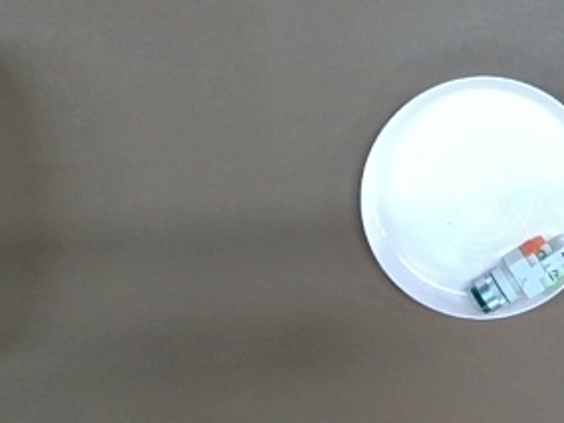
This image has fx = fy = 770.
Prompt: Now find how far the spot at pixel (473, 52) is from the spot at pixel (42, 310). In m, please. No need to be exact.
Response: 0.40 m

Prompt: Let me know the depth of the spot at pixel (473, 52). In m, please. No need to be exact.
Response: 0.57 m

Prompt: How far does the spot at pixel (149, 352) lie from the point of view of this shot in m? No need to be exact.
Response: 0.65 m

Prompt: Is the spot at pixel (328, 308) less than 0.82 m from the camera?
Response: yes

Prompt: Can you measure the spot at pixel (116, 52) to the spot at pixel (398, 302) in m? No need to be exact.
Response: 0.29 m

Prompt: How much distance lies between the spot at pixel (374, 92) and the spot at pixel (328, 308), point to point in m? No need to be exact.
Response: 0.17 m

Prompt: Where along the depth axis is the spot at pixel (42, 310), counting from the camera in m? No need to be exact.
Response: 0.66 m

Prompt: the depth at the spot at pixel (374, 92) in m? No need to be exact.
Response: 0.59 m

